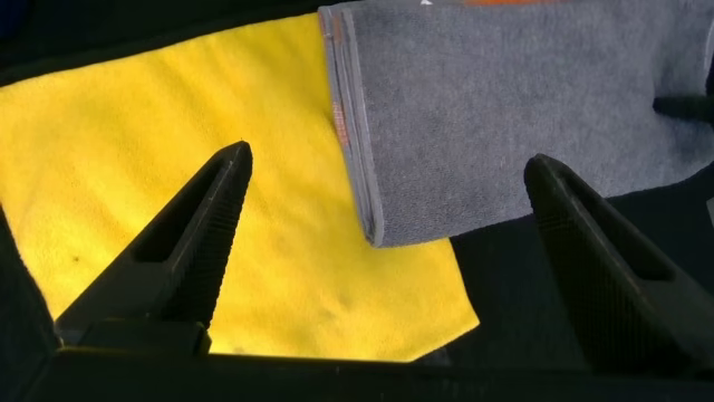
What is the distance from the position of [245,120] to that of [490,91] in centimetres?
18.3

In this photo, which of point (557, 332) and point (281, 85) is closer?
point (281, 85)

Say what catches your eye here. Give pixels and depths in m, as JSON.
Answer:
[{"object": "yellow towel", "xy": [112, 133], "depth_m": 0.235}]

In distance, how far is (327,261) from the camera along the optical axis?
10.39 inches

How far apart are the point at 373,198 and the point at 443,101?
8.9 cm

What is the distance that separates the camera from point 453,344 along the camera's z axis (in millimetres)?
283

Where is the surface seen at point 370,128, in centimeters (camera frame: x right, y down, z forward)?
(1.5, -4.9, 25.2)

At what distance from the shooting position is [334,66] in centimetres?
25.5

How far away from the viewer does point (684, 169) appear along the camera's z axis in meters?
0.32

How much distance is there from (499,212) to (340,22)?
0.18 m

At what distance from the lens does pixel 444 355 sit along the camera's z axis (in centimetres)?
28.1

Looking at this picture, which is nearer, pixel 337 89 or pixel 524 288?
pixel 337 89

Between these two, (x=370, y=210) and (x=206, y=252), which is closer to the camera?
(x=206, y=252)

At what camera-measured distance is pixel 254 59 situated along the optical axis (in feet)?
0.83

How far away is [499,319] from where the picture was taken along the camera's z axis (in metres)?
0.29

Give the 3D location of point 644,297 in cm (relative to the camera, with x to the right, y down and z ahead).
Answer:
(6.0, 2.0, 7.3)

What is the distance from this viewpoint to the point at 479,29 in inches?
10.43
